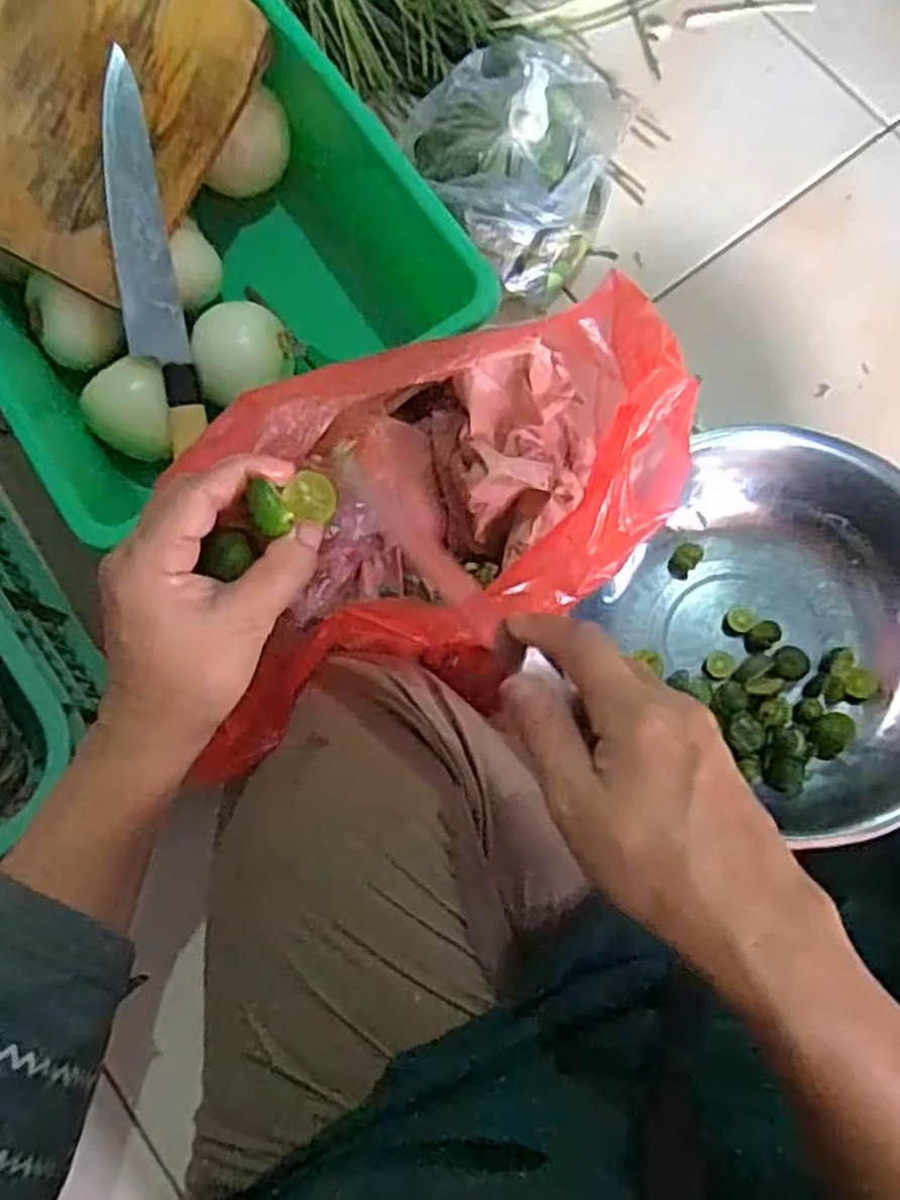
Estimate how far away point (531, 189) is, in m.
0.529
